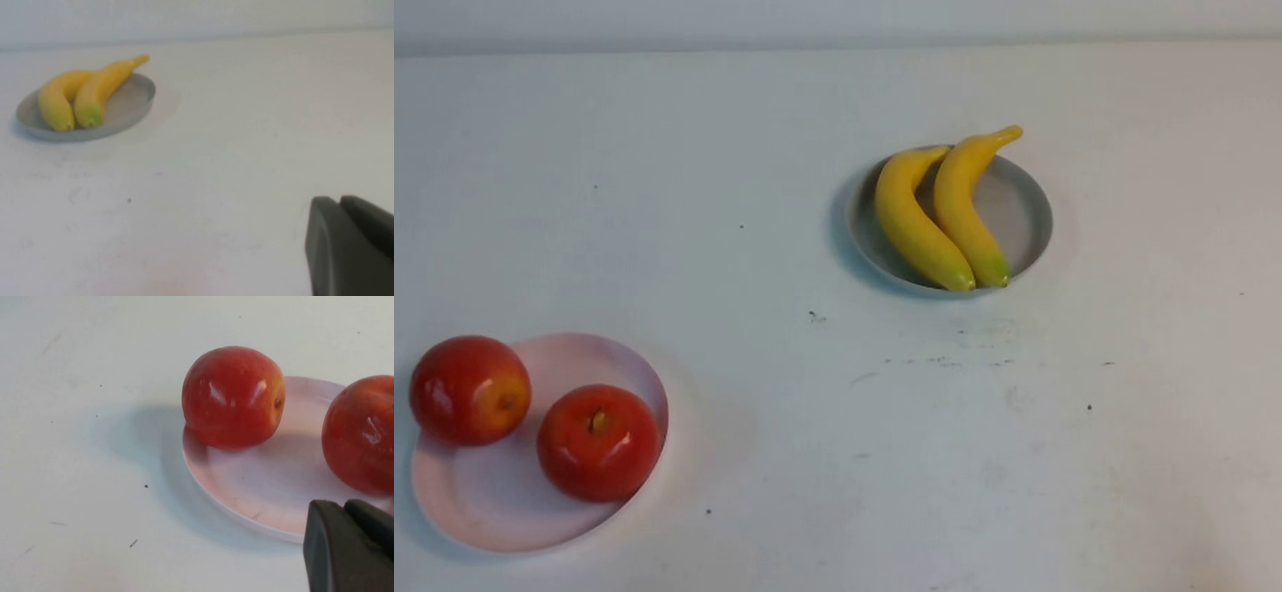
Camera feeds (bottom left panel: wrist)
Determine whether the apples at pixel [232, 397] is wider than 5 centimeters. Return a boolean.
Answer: True
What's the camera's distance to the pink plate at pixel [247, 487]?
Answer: 27 centimeters.
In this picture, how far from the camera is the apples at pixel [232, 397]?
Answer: 25 centimeters.
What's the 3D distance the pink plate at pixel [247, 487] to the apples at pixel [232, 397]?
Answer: 7 centimeters.
